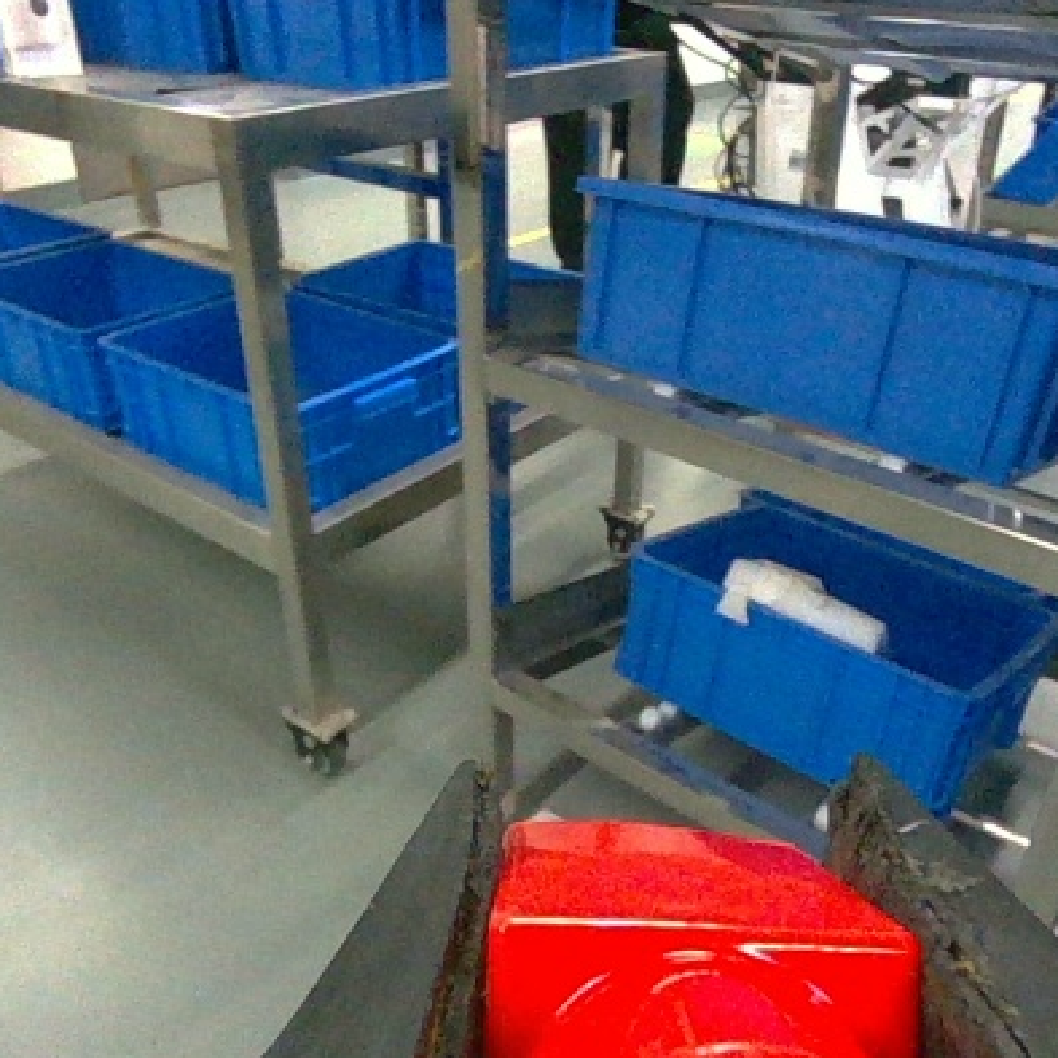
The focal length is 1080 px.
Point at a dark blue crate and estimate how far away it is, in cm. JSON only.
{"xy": [46, 363], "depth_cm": 166.6}
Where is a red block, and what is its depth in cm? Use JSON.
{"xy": [702, 1008], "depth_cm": 7.5}
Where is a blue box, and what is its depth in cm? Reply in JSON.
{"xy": [959, 350], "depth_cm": 85.0}
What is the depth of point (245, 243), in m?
1.145
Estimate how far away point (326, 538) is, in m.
1.389
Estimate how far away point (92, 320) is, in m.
2.021
